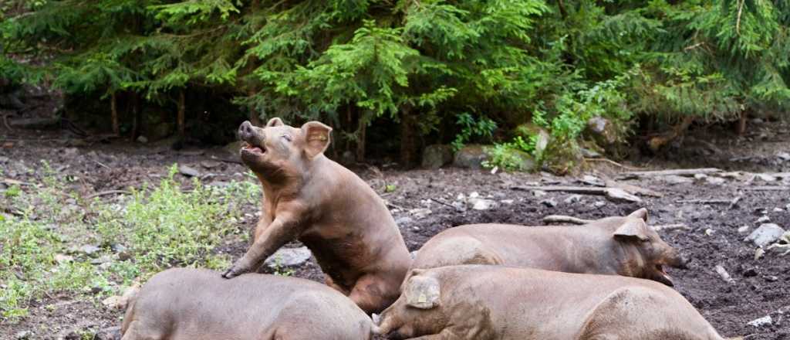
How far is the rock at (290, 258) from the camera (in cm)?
814.1
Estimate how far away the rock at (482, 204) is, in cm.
1042.2
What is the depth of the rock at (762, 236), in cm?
878.1
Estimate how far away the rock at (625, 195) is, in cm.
1086.7
